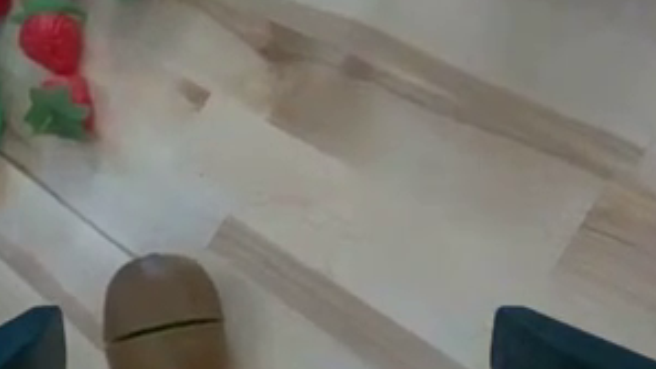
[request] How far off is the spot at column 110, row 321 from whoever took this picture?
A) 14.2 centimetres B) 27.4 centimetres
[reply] B
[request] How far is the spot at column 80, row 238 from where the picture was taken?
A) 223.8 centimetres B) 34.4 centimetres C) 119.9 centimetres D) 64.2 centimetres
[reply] B
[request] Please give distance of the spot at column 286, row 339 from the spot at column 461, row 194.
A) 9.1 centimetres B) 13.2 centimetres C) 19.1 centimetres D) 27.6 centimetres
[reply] A
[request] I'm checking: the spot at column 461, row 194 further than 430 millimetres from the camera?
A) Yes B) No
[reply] B
